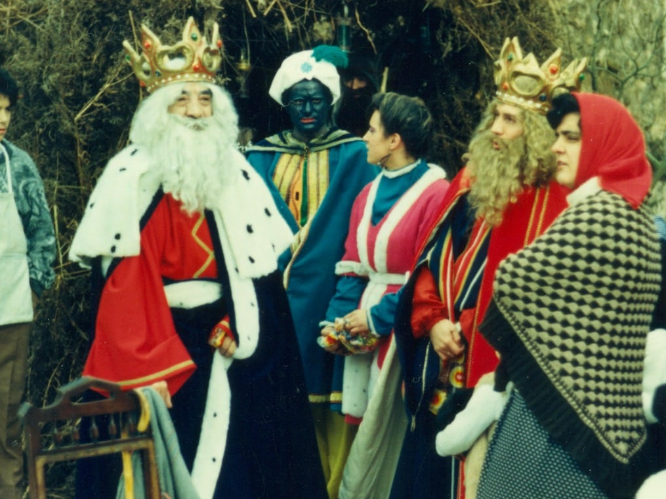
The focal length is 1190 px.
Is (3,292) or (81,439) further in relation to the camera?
(3,292)

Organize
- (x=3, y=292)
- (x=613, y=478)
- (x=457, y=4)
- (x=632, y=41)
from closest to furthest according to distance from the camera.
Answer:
1. (x=613, y=478)
2. (x=3, y=292)
3. (x=457, y=4)
4. (x=632, y=41)

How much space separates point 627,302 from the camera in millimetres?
3039

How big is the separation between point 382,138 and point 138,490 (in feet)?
6.49

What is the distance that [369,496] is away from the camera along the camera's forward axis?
4556mm

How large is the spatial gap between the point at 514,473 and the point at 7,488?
2724 millimetres

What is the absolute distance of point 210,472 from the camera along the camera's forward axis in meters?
3.81

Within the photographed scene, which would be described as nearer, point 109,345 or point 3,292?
point 109,345

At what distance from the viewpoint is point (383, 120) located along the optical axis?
15.1 feet

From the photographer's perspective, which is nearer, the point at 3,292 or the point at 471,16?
the point at 3,292

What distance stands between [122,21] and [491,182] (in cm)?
244

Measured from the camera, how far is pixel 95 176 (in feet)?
18.3

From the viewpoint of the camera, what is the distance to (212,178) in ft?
12.8

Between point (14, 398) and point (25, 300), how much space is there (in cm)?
44

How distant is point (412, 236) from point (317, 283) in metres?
0.64

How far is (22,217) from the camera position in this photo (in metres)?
4.94

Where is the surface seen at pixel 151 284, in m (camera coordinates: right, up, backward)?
(-0.58, -0.11, -3.79)

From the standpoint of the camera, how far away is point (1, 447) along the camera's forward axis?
5.00 metres

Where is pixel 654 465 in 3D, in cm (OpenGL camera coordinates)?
(87, -58, -318)

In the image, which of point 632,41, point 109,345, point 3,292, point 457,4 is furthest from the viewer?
point 632,41

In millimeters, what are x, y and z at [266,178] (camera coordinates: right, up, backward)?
(-300, 321, -5339)

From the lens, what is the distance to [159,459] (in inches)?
121

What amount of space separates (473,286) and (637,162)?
2.94 feet
